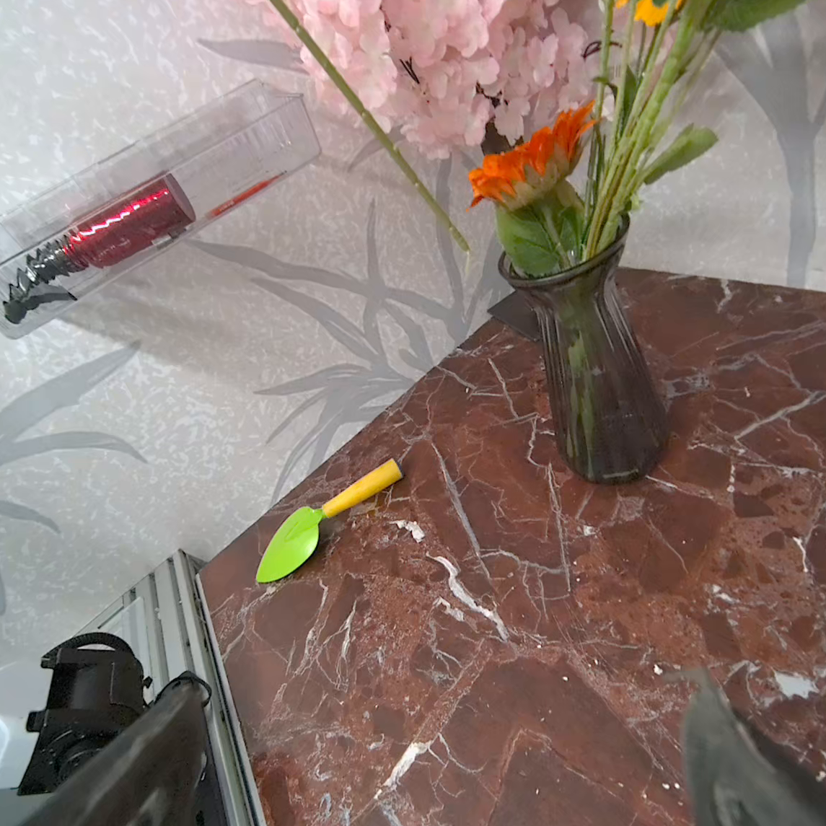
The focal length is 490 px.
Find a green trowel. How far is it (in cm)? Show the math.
Location: (293, 544)
Endpoints: (257, 573), (385, 462)
Apparent span = √((385 - 257)² + (573 - 462)²) = 169 px
Actual span ≈ 19.6 cm
Distance from the camera = focal length × actual span / apparent span = 490 × 19.6 / 169 = 56.8 cm
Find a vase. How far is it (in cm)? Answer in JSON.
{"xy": [606, 402], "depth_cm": 41.4}
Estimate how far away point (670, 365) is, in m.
0.536
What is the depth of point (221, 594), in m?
0.592
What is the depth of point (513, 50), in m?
0.487
